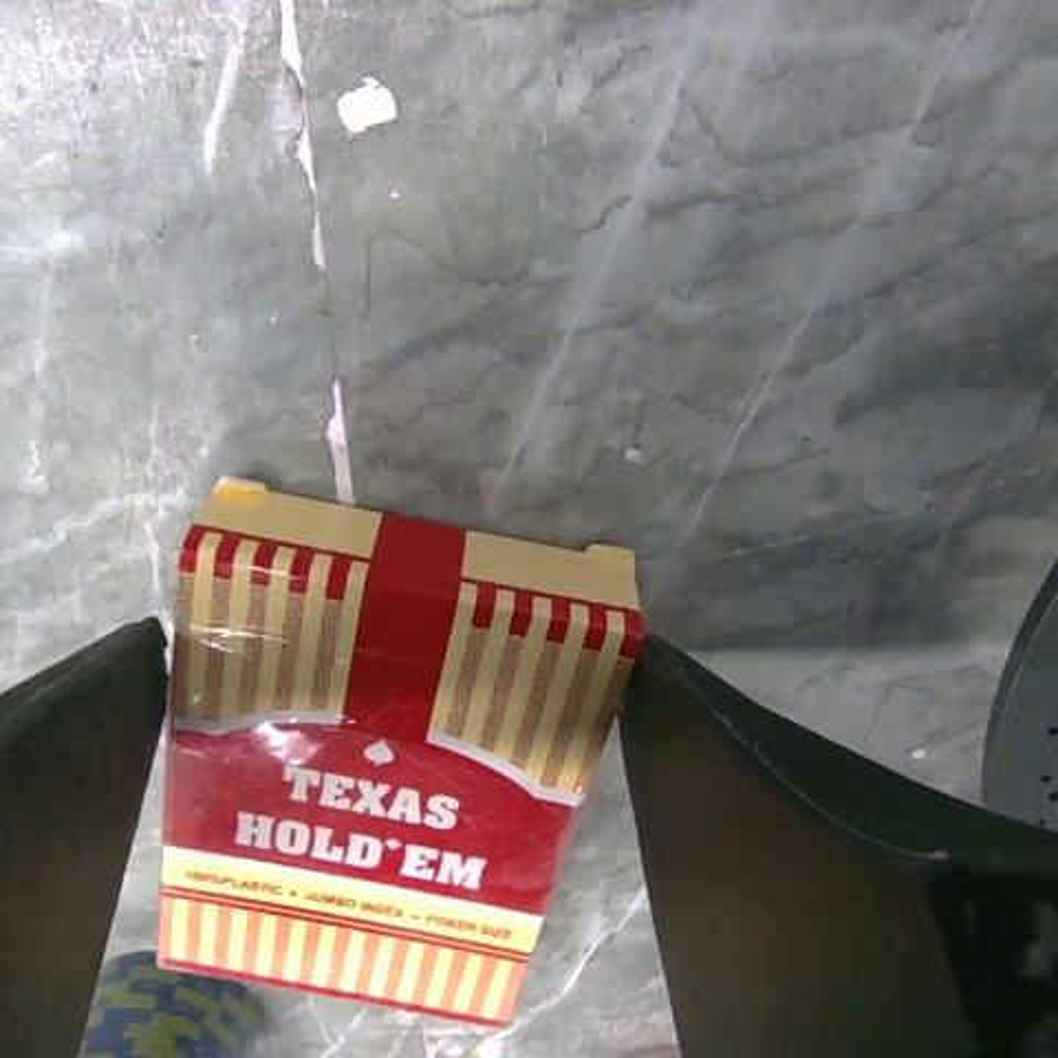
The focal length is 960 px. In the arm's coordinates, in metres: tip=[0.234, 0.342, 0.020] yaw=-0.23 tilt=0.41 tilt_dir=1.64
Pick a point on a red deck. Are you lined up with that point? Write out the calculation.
Red deck: pixel (386, 752)
Going straight down, the gripper lands at: (385, 644)
Gap right in the picture: about 0.003 m
Gap up in the picture: about -0.011 m
Picture right, in the arm's axes = (cos(yaw), sin(yaw)) = (cos(-0.23), sin(-0.23)) = (0.974, -0.228)
Picture up, in the arm's axes = (-sin(yaw), cos(yaw)) = (0.228, 0.974)
Move = gap right * picture right + gap up * picture up = 0.003 * (0.974, -0.228) + (-0.011) * (0.228, 0.974) = (0.000, -0.011) m
Target = tip + move = (0.234, 0.342) + (0.000, -0.011) = (0.234, 0.331) m
Distance to move = sqrt(0.000^2 + (-0.011)^2) = 0.011 m
Lined up (within 0.02 m)? 0.011 < 0.02, so yes
